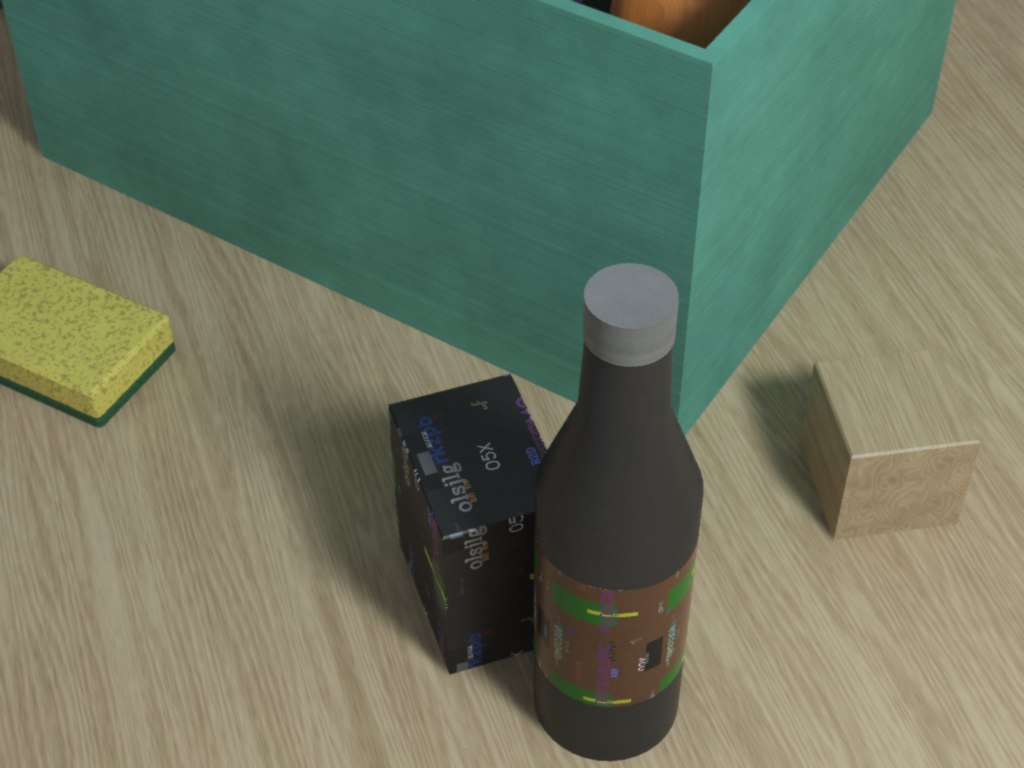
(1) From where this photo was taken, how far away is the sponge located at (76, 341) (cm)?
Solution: 82.5cm
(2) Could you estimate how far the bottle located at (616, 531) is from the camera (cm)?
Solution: 59.2cm
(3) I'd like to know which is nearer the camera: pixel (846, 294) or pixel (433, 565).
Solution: Pixel (433, 565)
